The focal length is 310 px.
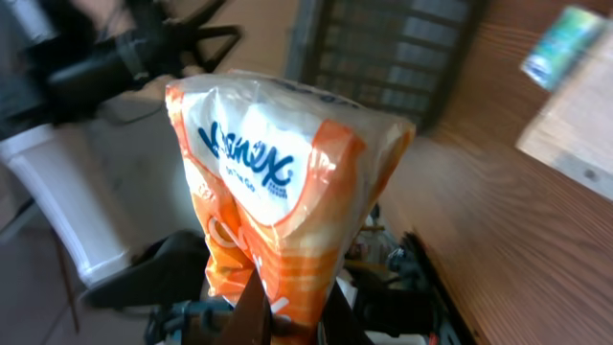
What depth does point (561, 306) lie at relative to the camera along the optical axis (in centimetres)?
31.0

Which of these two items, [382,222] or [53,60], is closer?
[53,60]

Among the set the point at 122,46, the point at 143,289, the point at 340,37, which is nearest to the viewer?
the point at 122,46

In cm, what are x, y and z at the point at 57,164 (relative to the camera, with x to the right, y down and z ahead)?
(-26.6, -0.7, 33.3)

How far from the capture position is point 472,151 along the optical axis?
1.530 ft

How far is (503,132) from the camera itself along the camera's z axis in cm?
41.6

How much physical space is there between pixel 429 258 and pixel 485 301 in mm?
128

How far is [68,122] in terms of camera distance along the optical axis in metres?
0.35

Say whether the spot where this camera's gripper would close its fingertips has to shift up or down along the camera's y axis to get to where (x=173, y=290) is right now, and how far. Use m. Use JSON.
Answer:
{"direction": "down", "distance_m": 0.108}

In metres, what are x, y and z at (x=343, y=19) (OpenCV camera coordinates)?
(0.056, -0.215, 0.439)

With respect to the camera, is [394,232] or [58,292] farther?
[58,292]

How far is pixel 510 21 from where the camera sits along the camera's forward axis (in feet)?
1.42

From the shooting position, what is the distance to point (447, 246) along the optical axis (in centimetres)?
48.3

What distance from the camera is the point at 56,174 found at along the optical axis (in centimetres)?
33.3

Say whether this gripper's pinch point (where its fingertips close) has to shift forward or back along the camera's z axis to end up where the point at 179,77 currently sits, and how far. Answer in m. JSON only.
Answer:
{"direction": "forward", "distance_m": 0.267}

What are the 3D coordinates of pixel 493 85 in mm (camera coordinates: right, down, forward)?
(274, -123, 445)

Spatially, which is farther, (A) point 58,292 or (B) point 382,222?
(A) point 58,292

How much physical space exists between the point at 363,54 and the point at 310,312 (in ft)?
1.53

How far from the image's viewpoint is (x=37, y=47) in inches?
12.52

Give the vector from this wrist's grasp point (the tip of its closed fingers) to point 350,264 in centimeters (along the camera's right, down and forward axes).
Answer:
(7.2, 11.0, 38.7)

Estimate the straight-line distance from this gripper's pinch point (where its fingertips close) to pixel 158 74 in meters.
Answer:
0.33

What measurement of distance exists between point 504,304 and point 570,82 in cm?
25.8

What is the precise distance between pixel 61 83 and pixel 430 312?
22.05 inches

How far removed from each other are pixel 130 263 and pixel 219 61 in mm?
272

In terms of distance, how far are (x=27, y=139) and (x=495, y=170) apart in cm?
55.7

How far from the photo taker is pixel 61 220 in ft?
1.12

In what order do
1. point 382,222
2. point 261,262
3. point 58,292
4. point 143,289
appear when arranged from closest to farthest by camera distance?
point 261,262, point 143,289, point 382,222, point 58,292
